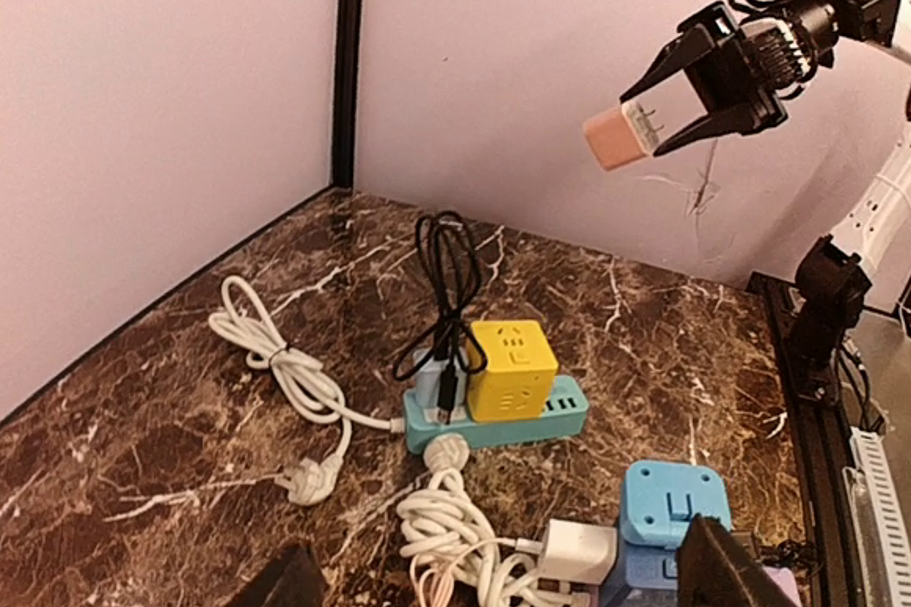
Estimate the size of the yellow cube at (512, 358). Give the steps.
Real span ≈ 8.1 cm
Edges: (512, 321), (512, 420)
Apparent span = 420 - 321 = 99 px
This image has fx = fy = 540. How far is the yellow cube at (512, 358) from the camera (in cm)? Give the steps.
Distance from the camera = focal length × real span / apparent span = 540 × 8.1 / 99 = 44.2 cm
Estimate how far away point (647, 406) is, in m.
0.505
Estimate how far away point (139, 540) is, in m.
0.313
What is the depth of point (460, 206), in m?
0.922
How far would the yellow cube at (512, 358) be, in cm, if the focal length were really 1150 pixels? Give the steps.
Distance from the camera = focal length × real span / apparent span = 1150 × 8.1 / 99 = 94.1 cm
